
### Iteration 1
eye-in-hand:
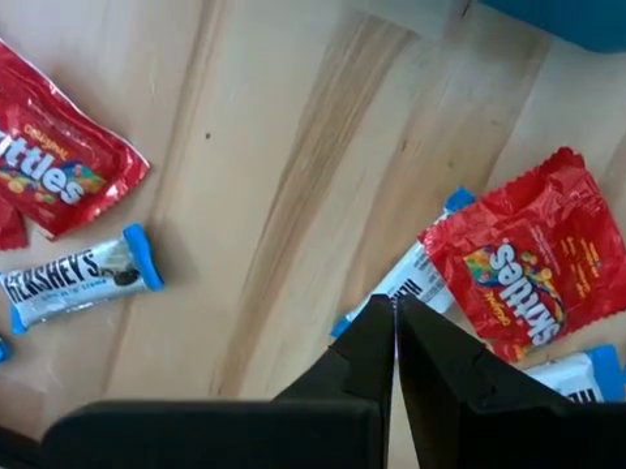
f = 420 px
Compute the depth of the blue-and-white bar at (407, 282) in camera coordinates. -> 185 mm
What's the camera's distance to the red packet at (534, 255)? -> 166 mm
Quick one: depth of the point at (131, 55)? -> 200 mm
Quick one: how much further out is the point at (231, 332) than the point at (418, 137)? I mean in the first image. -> 40 mm

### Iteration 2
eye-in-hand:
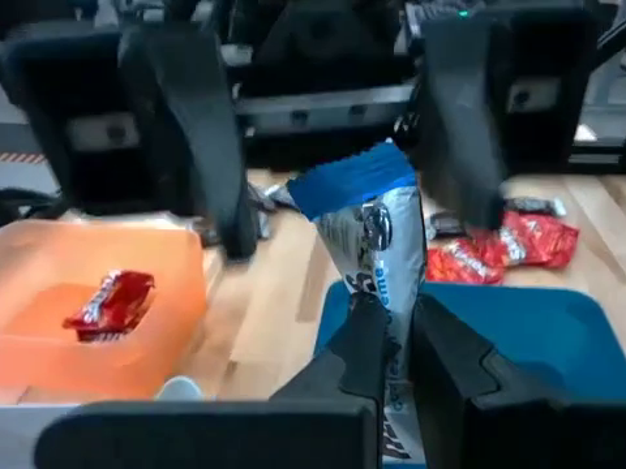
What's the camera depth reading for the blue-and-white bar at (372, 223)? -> 96 mm

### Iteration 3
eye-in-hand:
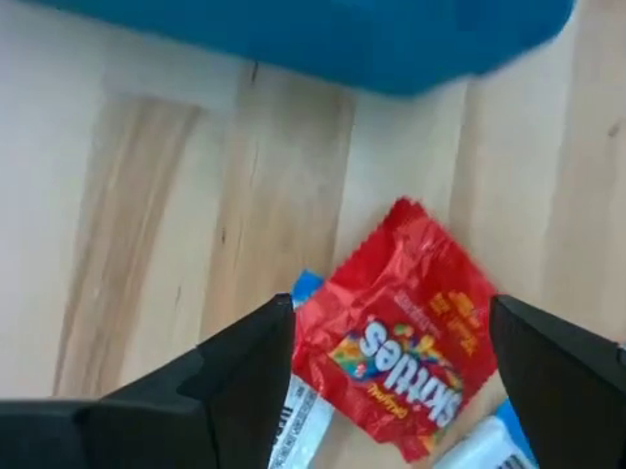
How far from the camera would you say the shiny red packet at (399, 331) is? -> 143 mm
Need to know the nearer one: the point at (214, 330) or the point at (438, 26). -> the point at (438, 26)
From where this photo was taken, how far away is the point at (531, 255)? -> 167 mm
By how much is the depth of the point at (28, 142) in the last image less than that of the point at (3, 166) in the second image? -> 2663 mm

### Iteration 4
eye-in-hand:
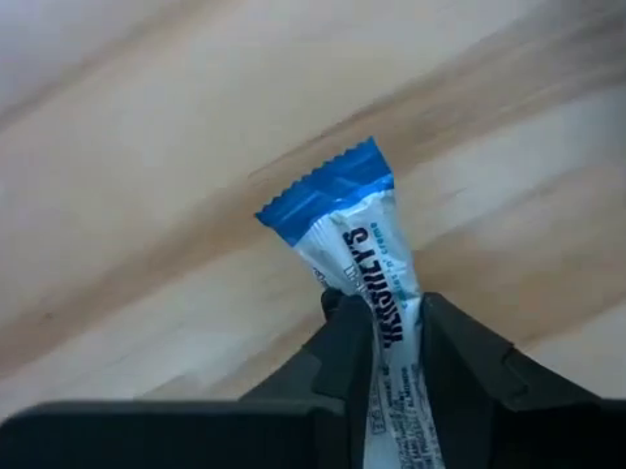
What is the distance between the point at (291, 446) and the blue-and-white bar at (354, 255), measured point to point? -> 64 mm
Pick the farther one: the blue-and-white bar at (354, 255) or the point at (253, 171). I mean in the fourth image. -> the point at (253, 171)
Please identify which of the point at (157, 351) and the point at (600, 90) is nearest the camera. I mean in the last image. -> the point at (600, 90)
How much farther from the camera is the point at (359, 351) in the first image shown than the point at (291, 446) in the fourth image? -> 37 mm
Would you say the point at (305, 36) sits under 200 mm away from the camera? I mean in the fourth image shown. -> yes
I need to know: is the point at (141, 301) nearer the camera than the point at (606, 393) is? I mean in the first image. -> no
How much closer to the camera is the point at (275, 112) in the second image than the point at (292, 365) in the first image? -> 77 mm
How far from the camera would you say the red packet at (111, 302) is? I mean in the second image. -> 351 mm
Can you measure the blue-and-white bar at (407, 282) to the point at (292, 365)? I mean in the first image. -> 77 mm
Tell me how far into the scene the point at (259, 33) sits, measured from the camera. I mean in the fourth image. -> 127 mm
